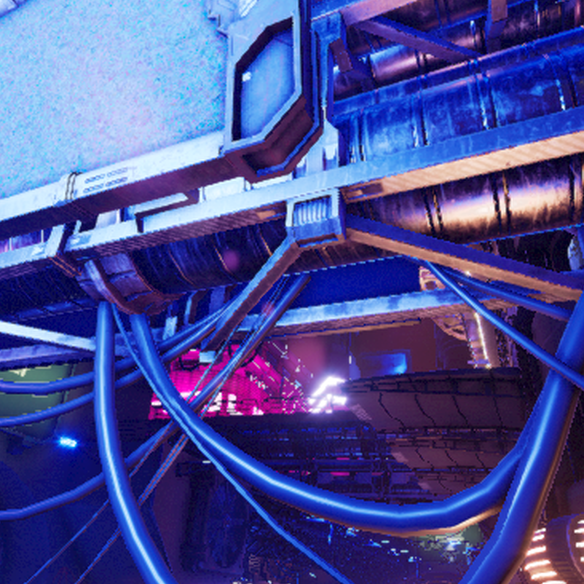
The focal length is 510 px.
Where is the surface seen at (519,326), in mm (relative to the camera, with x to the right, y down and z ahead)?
(4510, 681, 10688)

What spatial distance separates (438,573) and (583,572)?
215 feet

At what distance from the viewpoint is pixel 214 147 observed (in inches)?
125

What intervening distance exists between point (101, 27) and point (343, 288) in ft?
11.9

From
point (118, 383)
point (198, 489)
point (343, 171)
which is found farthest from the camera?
point (198, 489)

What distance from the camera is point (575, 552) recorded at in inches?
267

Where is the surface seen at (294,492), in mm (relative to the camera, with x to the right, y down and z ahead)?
(-1, 1521, 3911)

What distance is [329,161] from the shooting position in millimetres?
3840

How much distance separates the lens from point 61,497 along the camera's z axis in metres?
5.40

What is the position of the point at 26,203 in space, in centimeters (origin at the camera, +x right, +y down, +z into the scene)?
(-205, -68, 375)

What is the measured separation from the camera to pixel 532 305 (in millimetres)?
4177

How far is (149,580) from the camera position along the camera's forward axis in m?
3.76

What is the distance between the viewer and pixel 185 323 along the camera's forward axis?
618cm

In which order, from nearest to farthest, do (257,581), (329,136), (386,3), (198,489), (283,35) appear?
(283,35) < (329,136) < (386,3) < (198,489) < (257,581)

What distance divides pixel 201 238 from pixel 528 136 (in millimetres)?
2761

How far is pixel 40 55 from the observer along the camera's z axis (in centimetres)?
467

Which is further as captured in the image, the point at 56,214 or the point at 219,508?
the point at 219,508

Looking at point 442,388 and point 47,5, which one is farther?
point 442,388

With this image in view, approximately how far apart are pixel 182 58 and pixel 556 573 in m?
7.95

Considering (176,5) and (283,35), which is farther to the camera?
(176,5)

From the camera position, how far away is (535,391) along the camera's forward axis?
31.6ft

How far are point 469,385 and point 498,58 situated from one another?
8.31 metres

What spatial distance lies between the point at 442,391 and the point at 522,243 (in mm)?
3557
